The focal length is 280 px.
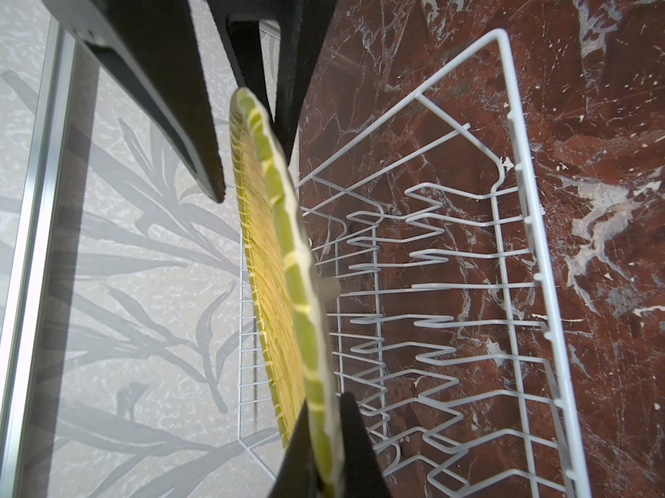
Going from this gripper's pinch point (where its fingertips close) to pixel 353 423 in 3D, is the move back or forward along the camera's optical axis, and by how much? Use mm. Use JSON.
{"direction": "back", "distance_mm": 19}

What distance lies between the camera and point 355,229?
0.423 meters

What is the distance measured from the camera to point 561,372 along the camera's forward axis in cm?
12.0

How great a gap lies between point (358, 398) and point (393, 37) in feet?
1.545

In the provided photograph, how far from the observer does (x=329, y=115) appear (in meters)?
0.509

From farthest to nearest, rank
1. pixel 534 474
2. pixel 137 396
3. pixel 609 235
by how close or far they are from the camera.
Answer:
pixel 137 396 > pixel 534 474 > pixel 609 235

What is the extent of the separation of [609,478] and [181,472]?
1.757 ft

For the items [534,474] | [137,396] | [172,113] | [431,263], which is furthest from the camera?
[137,396]

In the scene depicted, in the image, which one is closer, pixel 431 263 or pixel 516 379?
pixel 516 379

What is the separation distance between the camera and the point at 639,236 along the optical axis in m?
0.182

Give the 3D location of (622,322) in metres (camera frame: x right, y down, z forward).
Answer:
(0.193, 0.045, 0.186)

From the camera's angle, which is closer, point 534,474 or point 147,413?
point 534,474

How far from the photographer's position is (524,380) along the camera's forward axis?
0.229 metres

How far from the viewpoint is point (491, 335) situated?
0.830ft

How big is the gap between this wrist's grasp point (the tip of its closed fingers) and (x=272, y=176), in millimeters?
74

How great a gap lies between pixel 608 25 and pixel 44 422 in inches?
27.92

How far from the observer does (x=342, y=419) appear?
0.256 feet

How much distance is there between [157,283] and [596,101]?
572 mm

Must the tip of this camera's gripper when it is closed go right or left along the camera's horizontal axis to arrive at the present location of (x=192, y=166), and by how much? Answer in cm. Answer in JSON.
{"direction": "left", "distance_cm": 5.8}

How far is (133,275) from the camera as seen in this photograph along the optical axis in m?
0.450

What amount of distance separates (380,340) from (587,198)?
0.230 meters

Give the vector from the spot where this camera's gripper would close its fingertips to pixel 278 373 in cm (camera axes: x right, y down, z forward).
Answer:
(-3.1, 1.7, 6.7)

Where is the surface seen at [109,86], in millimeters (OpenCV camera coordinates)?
(-372, -256, 467)

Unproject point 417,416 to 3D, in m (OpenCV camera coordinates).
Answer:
(0.094, 0.174, 0.311)

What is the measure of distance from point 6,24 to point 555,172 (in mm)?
715

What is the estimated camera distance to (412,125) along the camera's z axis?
34.7cm

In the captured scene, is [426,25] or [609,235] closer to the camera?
[609,235]
